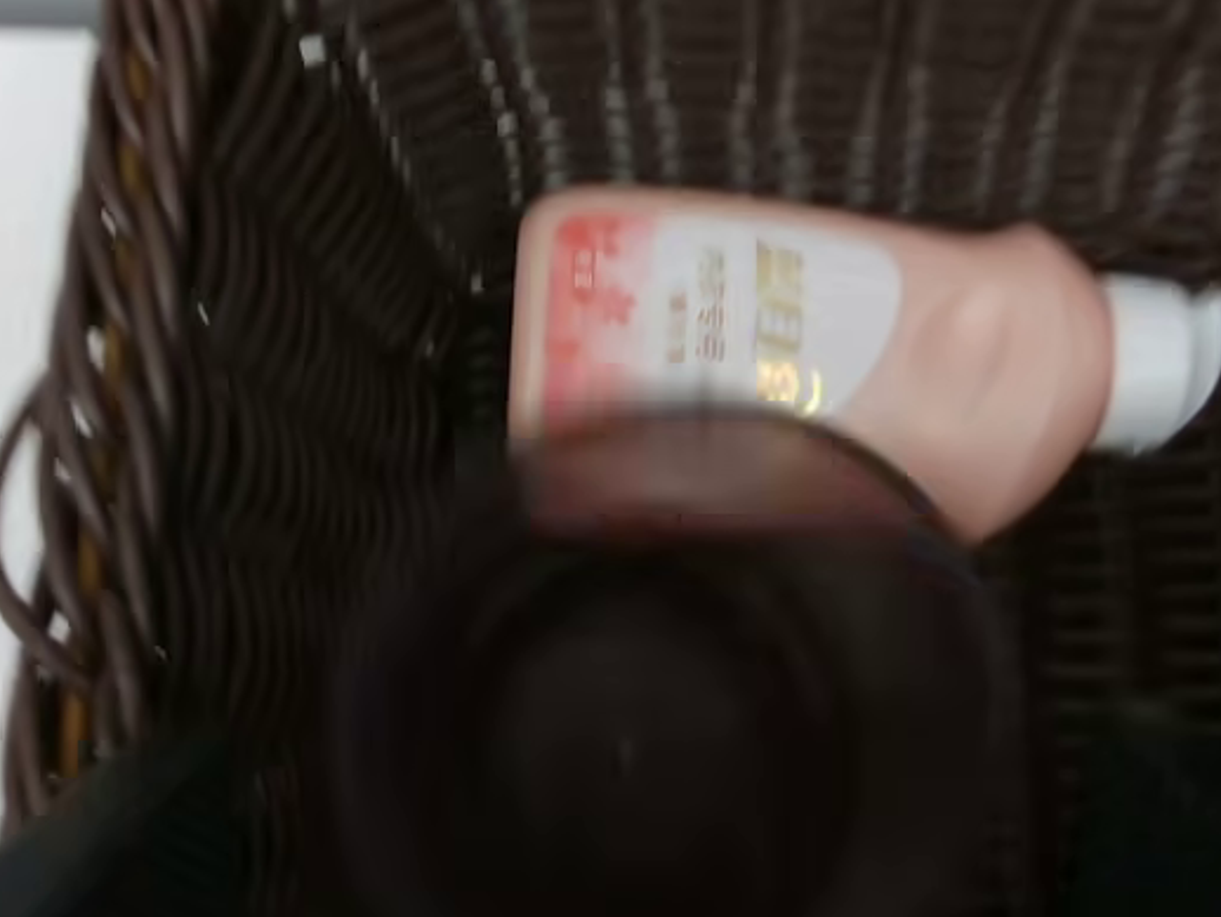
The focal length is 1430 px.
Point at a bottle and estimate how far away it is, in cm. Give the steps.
Pixel: (974, 359)
Edges: (515, 333), (1204, 405)
Size in the image = sqrt((1204 - 515)^2 + (405 - 333)^2) = 693 px
Actual size ≈ 10.4 cm
Distance = focal length * actual size / size in the image = 1430 * 10.4 / 693 = 21.5 cm
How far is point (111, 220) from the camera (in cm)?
18.3
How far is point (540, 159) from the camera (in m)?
0.252
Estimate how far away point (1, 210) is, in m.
0.270
